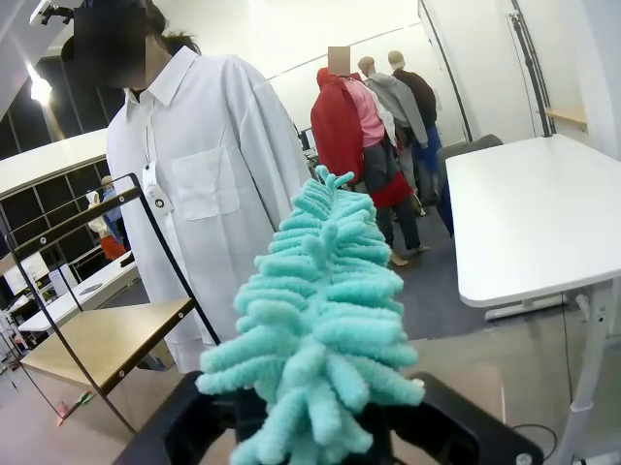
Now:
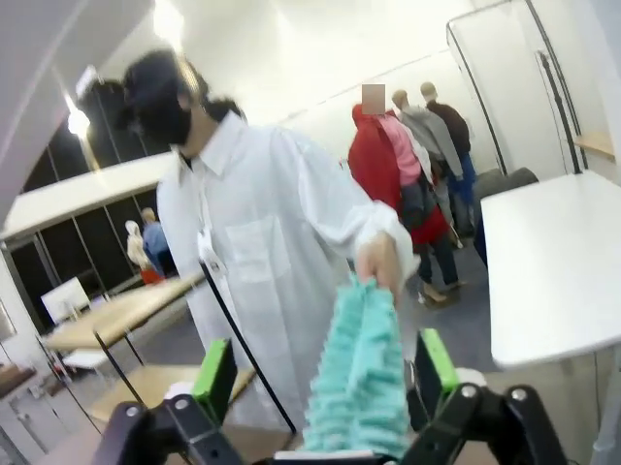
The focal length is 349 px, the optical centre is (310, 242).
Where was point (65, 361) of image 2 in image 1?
[21, 328]
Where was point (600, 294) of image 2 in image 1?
[575, 239]
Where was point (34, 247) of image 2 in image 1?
out of view
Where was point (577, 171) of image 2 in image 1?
[547, 136]
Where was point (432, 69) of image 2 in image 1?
[402, 42]
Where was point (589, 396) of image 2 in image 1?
[559, 363]
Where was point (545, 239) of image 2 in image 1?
[513, 190]
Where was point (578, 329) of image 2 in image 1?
[555, 271]
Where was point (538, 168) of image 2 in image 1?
[506, 137]
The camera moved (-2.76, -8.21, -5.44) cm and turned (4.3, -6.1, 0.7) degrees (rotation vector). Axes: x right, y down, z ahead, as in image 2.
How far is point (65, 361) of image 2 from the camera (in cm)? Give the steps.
Match in image 1: (21, 328)
Lens distortion: too large to triangulate
Depth ≈ 171.1 cm
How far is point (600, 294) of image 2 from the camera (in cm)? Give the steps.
Match in image 1: (575, 239)
Lens distortion: too large to triangulate
Depth ≈ 53.4 cm
